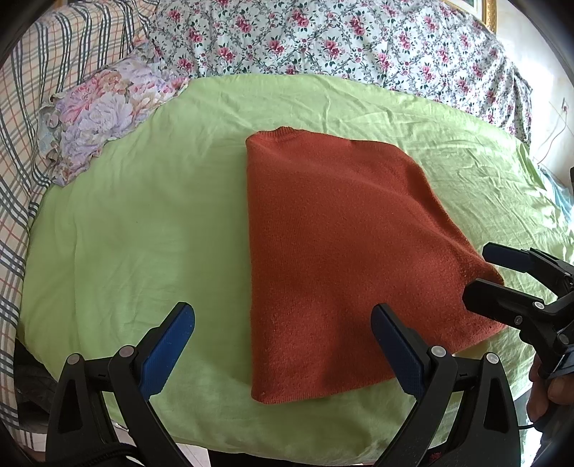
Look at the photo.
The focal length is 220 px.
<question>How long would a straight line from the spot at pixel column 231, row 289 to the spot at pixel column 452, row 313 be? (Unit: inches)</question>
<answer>8.0 in</answer>
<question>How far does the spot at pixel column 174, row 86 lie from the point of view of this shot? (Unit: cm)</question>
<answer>46.5 cm</answer>
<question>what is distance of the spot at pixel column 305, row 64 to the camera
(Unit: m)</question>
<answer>0.463 m</answer>
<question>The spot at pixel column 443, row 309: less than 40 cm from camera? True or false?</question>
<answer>True</answer>
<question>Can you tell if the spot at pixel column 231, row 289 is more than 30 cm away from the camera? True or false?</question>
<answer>False</answer>
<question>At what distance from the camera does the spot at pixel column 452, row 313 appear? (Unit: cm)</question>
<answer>14.8 cm</answer>
